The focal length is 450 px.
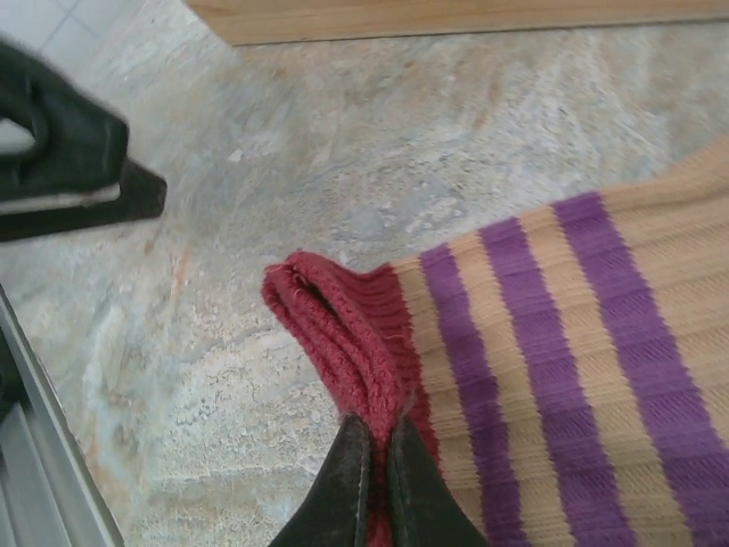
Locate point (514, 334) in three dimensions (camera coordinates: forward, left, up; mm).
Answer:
(112, -37, -15)

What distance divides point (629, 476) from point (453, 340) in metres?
0.049

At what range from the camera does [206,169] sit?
10.03 inches

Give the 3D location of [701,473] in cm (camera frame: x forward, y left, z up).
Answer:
(8.5, -6.4, -3.8)

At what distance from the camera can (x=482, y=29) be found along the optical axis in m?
0.175

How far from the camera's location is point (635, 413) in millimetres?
93

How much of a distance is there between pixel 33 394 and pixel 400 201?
250 millimetres

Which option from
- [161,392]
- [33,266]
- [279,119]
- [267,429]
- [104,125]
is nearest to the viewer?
[104,125]

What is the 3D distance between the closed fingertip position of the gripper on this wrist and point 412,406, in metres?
0.022

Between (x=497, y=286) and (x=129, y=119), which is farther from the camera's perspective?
(x=129, y=119)

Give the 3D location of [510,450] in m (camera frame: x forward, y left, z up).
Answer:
(0.103, -0.033, -0.041)

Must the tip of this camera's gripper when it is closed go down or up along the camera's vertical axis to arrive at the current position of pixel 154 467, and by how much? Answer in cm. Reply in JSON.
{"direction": "down", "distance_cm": 4.4}

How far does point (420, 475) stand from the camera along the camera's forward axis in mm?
65

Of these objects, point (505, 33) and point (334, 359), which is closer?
point (334, 359)

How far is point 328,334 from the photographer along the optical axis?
0.102 m

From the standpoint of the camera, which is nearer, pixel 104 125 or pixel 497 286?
pixel 104 125

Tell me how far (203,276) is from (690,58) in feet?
0.668

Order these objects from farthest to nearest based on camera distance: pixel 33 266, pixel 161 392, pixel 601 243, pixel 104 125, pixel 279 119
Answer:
pixel 33 266 → pixel 279 119 → pixel 161 392 → pixel 601 243 → pixel 104 125

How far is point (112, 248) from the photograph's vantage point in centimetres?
27.9

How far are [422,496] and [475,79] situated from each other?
155 millimetres

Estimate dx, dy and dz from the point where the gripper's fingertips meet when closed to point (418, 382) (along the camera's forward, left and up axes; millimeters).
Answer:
(23, -11, 6)

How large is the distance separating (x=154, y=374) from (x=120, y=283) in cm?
8.0

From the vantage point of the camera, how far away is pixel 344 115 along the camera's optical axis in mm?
205

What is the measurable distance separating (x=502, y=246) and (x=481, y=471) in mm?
58

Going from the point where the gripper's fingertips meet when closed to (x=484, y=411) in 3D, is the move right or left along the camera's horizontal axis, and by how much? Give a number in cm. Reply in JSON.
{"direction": "right", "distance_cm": 2.6}

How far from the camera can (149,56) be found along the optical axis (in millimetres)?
394

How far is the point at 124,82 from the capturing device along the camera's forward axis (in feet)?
1.320
